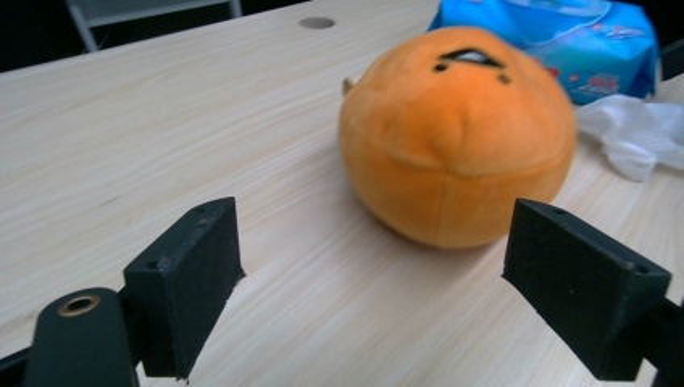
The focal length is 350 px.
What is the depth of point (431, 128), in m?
0.15
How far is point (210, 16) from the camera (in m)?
1.89
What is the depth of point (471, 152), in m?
0.15
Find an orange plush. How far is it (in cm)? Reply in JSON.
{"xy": [457, 116], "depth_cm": 14.9}
